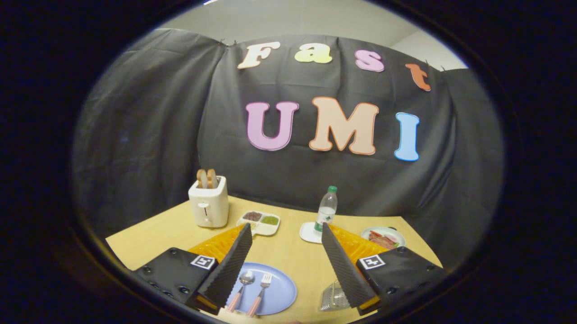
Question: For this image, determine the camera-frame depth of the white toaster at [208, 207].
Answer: 43.9 cm

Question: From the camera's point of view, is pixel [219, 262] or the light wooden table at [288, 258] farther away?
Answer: the light wooden table at [288, 258]

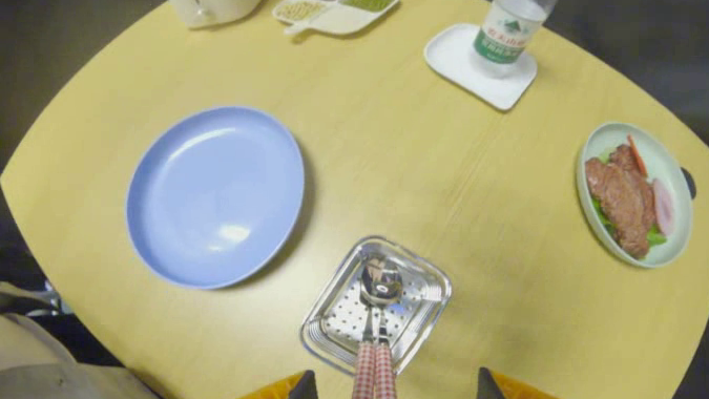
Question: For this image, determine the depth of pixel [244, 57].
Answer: 42.9 cm

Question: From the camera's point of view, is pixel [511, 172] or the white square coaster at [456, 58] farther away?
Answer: the white square coaster at [456, 58]

